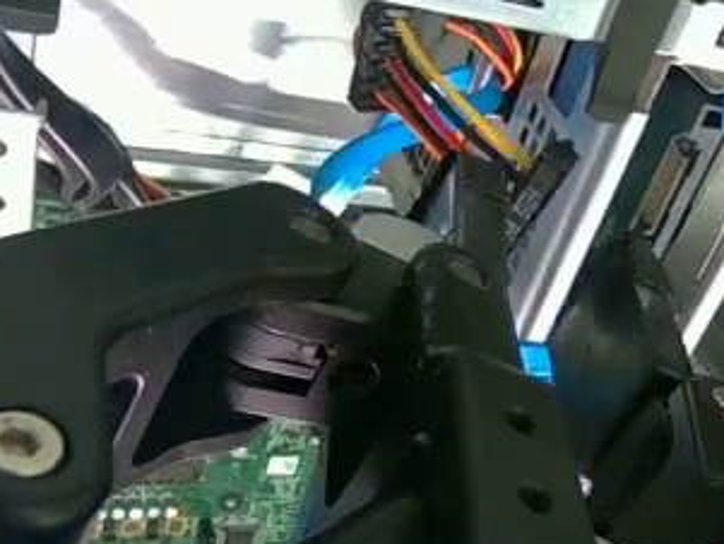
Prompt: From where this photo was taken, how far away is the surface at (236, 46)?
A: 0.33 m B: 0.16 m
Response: A

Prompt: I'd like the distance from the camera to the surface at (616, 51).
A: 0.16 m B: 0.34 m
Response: A

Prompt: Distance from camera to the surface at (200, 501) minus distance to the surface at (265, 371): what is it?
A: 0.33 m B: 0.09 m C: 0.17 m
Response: A

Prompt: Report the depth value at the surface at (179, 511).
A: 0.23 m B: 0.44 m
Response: B

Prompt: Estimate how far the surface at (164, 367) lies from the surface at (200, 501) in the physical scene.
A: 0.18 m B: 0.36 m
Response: B

